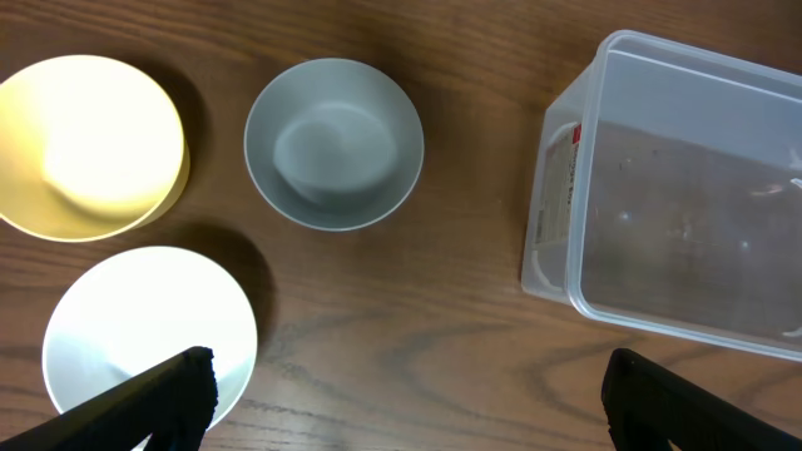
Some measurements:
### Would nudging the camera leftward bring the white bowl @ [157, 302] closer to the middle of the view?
yes

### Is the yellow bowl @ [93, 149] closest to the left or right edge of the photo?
left

